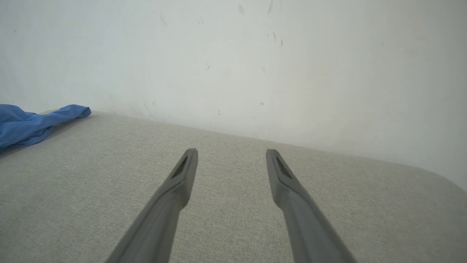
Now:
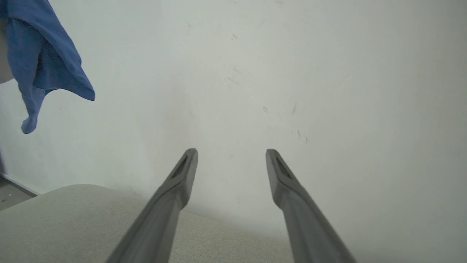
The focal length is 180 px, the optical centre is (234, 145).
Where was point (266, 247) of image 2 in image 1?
[243, 141]
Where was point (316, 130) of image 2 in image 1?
[291, 30]
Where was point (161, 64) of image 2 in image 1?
out of view
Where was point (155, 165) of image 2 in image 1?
[135, 84]
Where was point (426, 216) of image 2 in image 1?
[380, 111]
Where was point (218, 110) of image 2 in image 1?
[191, 13]
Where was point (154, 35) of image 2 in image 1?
out of view
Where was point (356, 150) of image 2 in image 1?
[328, 50]
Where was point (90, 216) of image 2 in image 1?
[81, 128]
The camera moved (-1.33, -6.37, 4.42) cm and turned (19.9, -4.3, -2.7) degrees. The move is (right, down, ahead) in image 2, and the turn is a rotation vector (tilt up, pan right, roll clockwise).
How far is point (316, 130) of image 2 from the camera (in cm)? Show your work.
In image 1: (291, 30)
Lens distortion: small
With the camera's turn undone = (291, 30) rotated by (-19.9, 4.3, 2.7) degrees = (301, 105)
Shift in y = 105 - 130 = -25 px
Pixels from centre = 105 - 145 = -40 px
Depth = (focal length * move down - pixels from centre * move ahead) / shift = (180 * (-6.37) - (-40) * 4.42) / (-25) = (-1146.6 - (-176.8)) / (-25) = -969.8 / (-25) = 38.8 cm
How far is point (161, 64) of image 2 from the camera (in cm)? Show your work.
In image 1: out of view, so can't triangulate
Depth ≈ 48.6 cm
